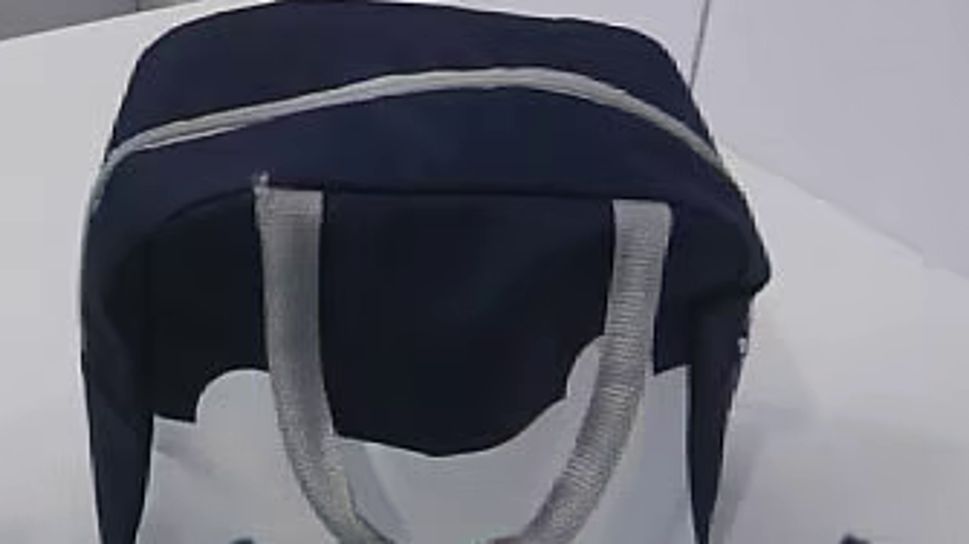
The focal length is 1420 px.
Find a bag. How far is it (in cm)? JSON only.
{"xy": [426, 264], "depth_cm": 44.0}
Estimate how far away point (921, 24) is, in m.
0.820
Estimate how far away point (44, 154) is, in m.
0.839
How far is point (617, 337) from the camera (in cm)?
45.0
